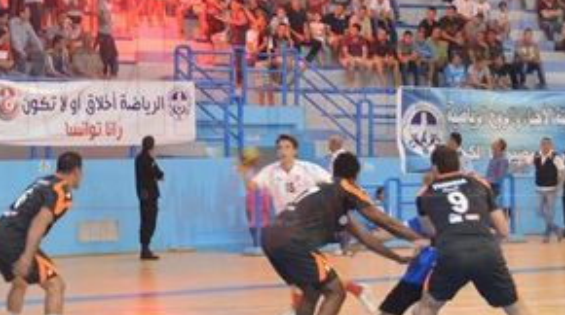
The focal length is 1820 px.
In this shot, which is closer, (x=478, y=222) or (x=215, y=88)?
(x=478, y=222)

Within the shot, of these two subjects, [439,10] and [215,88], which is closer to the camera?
[215,88]

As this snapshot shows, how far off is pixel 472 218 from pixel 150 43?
900 inches

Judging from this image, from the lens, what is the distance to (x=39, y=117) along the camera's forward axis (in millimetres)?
29989

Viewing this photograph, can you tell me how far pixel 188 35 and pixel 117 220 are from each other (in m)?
6.38

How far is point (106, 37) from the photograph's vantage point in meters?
33.5

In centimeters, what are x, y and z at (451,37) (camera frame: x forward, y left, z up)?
(3879, -360, 256)

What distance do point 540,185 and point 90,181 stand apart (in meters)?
9.72

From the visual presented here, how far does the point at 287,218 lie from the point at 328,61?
73.7ft

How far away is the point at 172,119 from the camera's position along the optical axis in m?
31.5

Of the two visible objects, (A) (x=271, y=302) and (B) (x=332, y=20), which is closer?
(A) (x=271, y=302)

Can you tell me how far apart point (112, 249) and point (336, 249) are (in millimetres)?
3913

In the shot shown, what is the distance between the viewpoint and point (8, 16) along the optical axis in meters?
32.9

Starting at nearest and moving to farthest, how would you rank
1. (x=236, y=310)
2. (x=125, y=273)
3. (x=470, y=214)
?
1. (x=470, y=214)
2. (x=236, y=310)
3. (x=125, y=273)

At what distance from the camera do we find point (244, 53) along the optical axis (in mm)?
33769

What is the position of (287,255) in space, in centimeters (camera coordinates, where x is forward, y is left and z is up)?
(1518, -4, -82)

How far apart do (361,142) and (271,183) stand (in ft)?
58.3

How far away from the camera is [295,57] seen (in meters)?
35.0

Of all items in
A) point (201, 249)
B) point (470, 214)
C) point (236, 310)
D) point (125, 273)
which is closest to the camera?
point (470, 214)

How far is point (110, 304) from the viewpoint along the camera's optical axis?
71.4 feet

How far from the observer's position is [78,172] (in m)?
16.2

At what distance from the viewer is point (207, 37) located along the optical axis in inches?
1424

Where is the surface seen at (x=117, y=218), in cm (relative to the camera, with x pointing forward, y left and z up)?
(3156, 286, -106)
